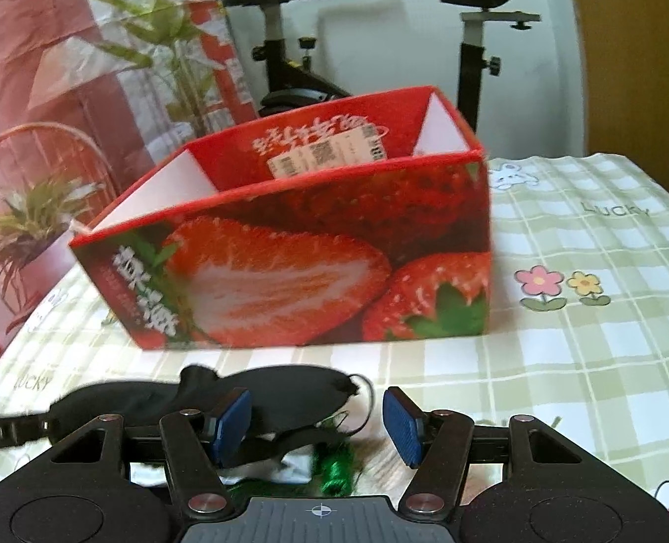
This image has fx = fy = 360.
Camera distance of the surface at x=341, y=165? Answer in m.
The camera is 0.411 m from the surface at x=341, y=165.

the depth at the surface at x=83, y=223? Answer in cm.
Around 63.8 cm.

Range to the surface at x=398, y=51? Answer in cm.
Roughly 110.6 cm.

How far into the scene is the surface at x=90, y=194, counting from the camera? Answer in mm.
I'd estimate 643 mm.

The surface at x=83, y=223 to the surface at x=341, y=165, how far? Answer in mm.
Looks like 572 mm.

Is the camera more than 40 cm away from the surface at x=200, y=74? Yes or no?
yes

